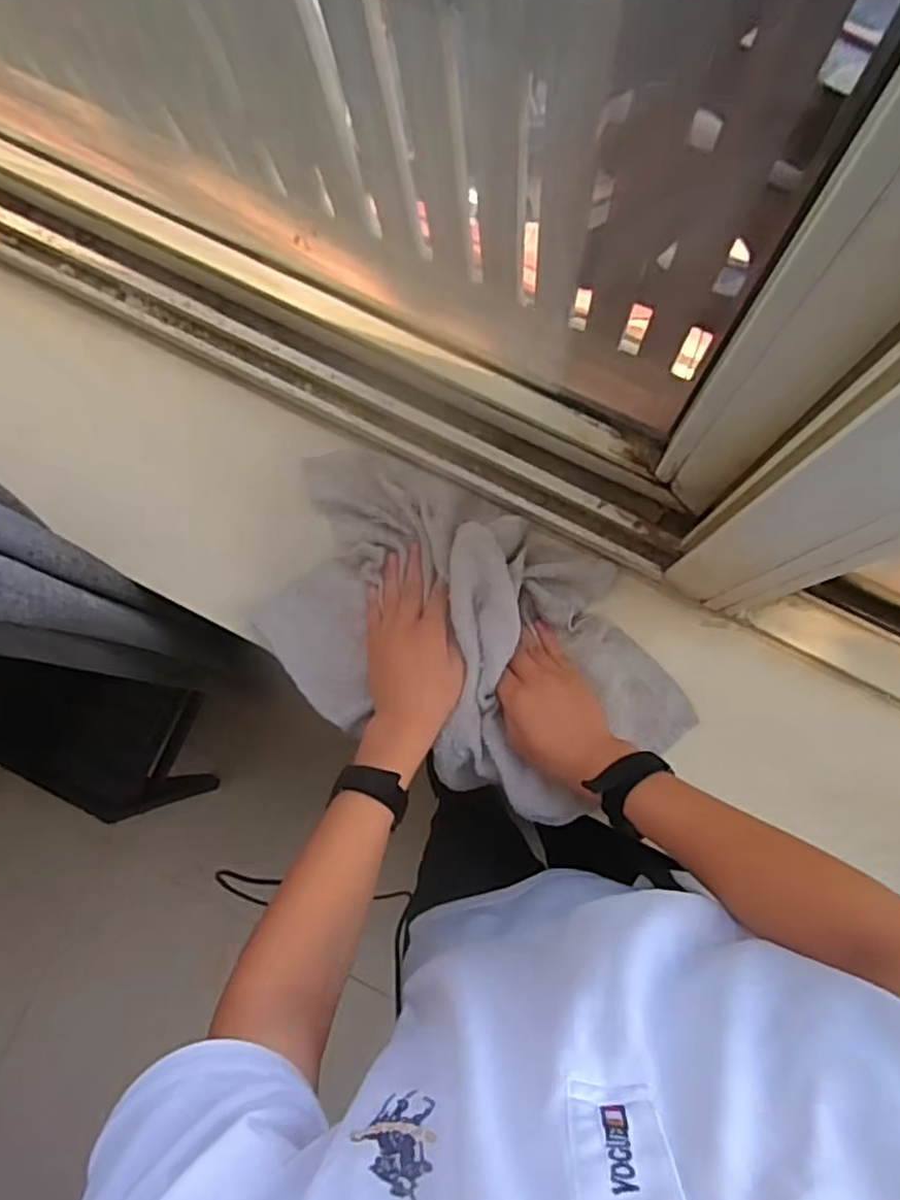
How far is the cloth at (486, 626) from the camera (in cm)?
64.5
